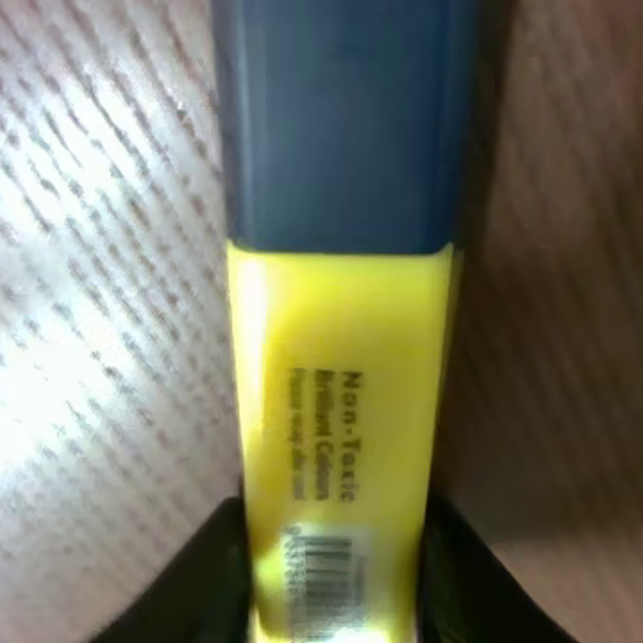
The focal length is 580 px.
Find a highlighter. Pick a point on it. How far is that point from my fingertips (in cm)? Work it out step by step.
Where the fingertips would meet: pixel (322, 528), depth: about 9.5 cm
Highlighter: pixel (345, 72), depth: about 5.3 cm
Forward = object depth - fingertip depth = 5.3 - 9.5 = -4.2 cm
Right of the fingertips: about 0.3 cm
Down from the fingertips: about -5.7 cm
Straight-line distance = sqrt(forward^2 + right^2 + down^2) = sqrt((-4.2)^2 + 0.3^2 + (-5.7)^2) = 7.1 cm
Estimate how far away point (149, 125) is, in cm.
7.1
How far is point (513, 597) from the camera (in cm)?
6.2
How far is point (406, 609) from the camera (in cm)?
8.1
